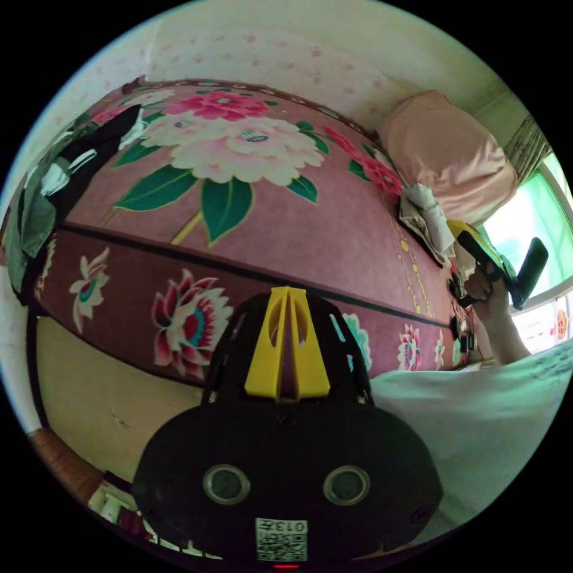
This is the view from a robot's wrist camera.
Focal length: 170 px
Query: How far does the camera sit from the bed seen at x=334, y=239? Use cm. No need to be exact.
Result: 43 cm.
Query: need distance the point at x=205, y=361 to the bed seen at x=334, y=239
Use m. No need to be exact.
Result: Just about 0.41 m.
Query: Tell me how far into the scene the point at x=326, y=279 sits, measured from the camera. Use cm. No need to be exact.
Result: The point at x=326, y=279 sits about 38 cm away.
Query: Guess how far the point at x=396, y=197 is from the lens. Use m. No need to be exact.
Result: It's about 0.74 m away.
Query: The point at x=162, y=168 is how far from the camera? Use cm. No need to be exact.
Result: Looks like 30 cm.
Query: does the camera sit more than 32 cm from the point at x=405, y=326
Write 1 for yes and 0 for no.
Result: 1
